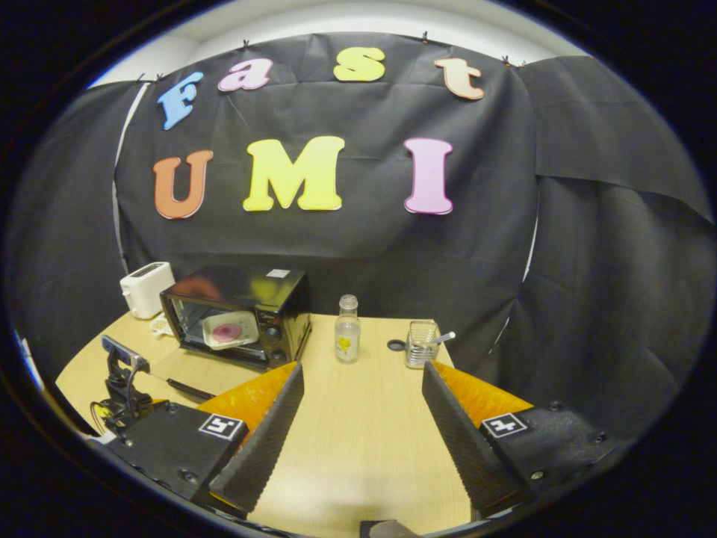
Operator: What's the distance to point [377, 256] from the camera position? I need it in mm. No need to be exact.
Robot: It's roughly 834 millimeters from the lens.
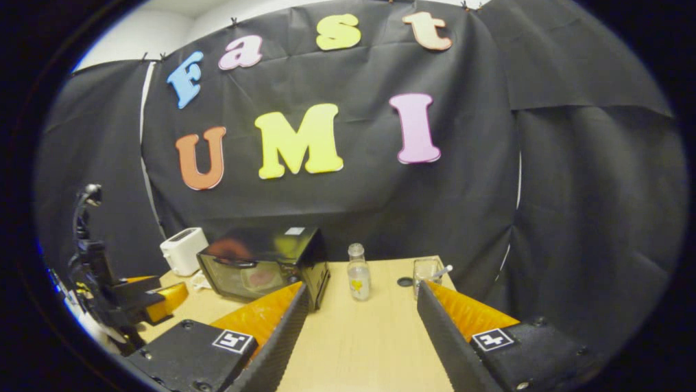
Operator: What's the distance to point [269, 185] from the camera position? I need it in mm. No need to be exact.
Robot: It's roughly 880 millimeters from the lens.
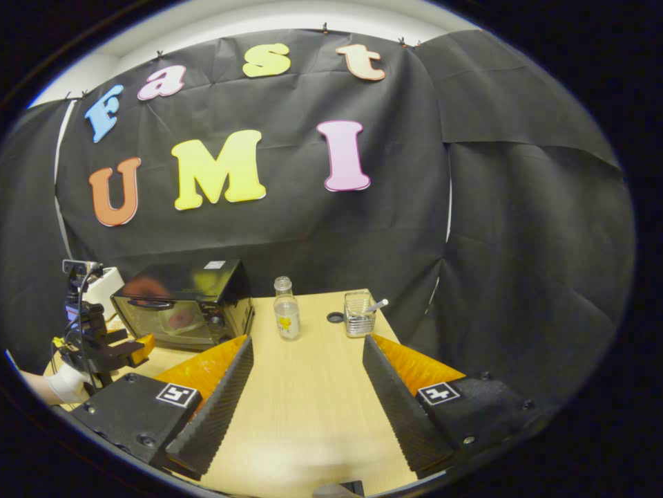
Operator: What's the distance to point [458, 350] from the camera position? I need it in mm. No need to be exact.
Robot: It's roughly 797 millimeters from the lens.
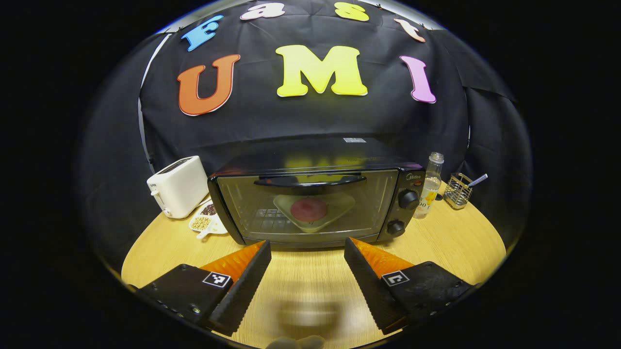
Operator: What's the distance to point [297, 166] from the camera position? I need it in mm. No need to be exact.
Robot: It's roughly 193 millimeters from the lens.
